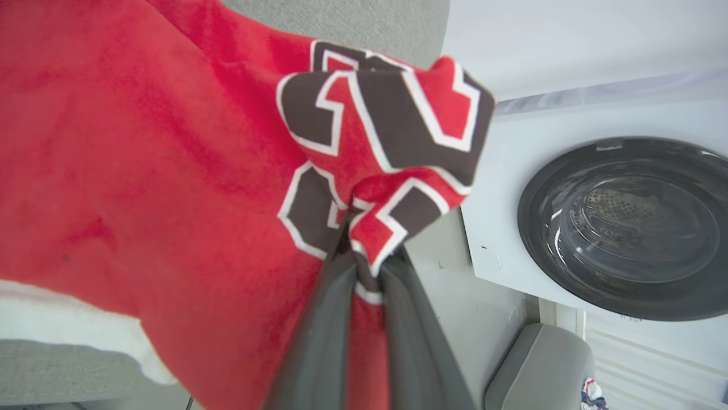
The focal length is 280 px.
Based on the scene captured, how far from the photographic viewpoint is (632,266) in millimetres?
652

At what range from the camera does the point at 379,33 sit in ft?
0.721

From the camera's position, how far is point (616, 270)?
2.168 ft

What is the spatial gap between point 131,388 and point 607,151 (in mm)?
800

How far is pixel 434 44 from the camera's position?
27.8cm

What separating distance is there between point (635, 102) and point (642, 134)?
0.077m

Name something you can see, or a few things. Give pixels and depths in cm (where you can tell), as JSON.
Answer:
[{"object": "dark round door", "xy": [625, 228], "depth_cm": 61.9}, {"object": "garment", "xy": [142, 170]}]

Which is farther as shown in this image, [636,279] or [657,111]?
[636,279]

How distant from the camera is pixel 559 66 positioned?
66.1cm

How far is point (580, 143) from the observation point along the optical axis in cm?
59.4

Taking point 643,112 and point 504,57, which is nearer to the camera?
point 643,112

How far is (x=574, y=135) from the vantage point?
0.593m

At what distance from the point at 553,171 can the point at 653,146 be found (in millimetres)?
180

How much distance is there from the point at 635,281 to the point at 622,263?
5.5 cm

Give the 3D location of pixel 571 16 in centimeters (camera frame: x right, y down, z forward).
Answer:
(43.1, -38.5, 55.6)

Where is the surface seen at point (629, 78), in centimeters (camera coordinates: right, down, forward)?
(62.0, -28.9, 62.1)

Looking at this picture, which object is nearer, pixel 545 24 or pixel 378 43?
pixel 378 43

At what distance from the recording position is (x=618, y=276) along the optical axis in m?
0.669
